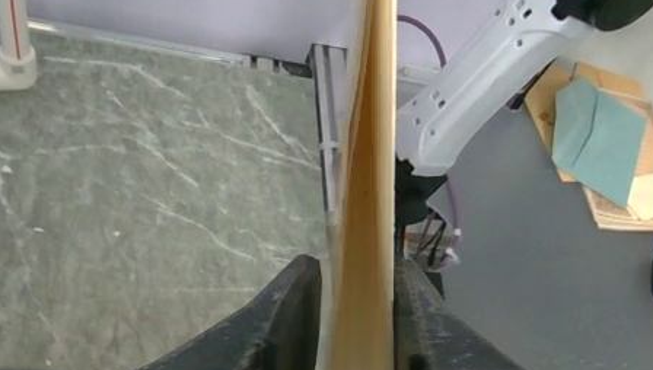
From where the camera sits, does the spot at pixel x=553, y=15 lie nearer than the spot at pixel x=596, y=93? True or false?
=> True.
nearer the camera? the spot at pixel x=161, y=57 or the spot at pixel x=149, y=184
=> The spot at pixel x=149, y=184.
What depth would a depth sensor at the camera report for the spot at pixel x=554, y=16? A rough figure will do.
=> 46 centimeters.
